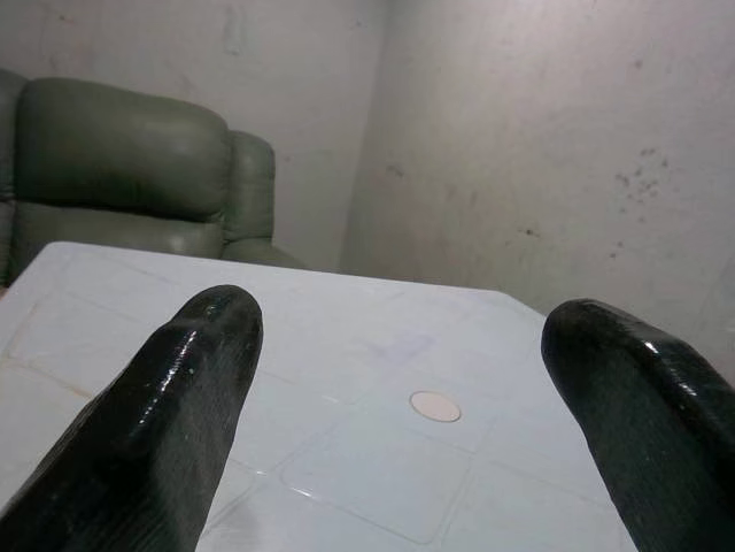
Which is closest to the camera between the surface at <216, 368> and the surface at <419, 375>? Reply in plain English.
Answer:
The surface at <216, 368> is closest.
If I'm looking through this camera, how far away is the surface at <346, 515>? Reply in plain English.
Answer:
The camera is 29.1 cm from the surface at <346, 515>.
Quick one: the surface at <302, 434> or the surface at <634, 455>, which is farther out from the camera? Reply in plain English.
Answer:
The surface at <302, 434> is further.
How far does the surface at <302, 363> lie from the point of view of this shot? Reply in plain English.
Answer:
It's roughly 46.7 cm from the lens.
How far away does the surface at <540, 229> sit from the point where this was shot? Reply in plain English.
Answer:
Around 97.1 cm.
How far do you reckon the surface at <419, 375> is from the surface at <540, 229>? Reply in plain English.
Answer:
My estimate is 59.4 cm.
How far is the surface at <634, 455> away from the surface at <302, 434>? Reply in plain English.
Answer:
I'd say 31.5 cm.
